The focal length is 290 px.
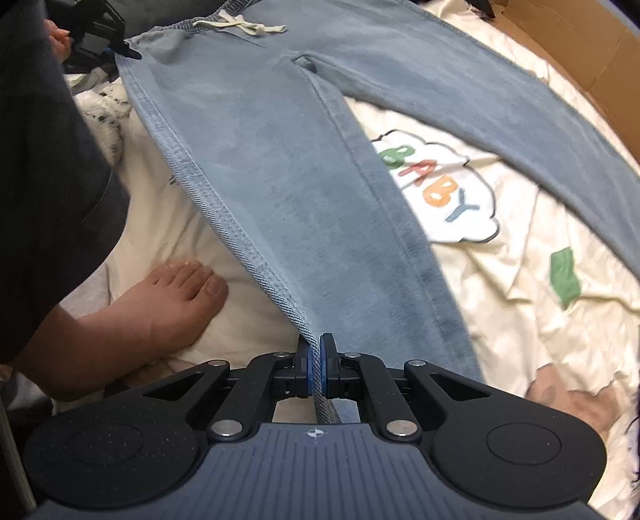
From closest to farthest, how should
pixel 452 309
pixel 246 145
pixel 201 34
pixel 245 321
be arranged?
1. pixel 452 309
2. pixel 245 321
3. pixel 246 145
4. pixel 201 34

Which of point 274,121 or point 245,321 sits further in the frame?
point 274,121

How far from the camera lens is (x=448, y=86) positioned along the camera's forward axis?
32.7 centimetres

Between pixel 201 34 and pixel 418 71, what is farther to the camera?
pixel 201 34

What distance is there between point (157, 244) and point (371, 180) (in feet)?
0.830

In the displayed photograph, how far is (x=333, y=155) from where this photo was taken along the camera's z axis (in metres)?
0.305

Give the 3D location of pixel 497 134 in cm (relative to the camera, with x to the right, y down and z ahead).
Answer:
(23.7, -17.7, 30.1)

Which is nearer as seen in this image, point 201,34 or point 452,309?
point 452,309

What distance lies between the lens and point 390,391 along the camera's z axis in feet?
0.237

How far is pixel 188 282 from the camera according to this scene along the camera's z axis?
29.5cm

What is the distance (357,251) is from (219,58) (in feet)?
1.309

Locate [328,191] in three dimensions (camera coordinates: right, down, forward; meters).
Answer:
(0.013, -0.081, 0.298)

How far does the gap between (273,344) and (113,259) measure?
0.235 meters

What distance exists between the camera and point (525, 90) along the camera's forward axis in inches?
12.47

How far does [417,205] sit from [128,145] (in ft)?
1.312

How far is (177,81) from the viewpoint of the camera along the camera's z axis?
0.373 m

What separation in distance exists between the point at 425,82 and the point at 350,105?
0.120 m

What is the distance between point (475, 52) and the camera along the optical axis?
0.341 meters

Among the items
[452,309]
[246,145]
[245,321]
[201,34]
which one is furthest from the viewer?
[201,34]

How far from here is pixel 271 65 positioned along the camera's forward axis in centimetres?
34.8

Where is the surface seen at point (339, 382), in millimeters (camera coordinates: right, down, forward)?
(7, 36, 90)

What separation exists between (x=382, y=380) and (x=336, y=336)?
19.3 centimetres

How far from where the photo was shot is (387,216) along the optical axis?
28.1cm
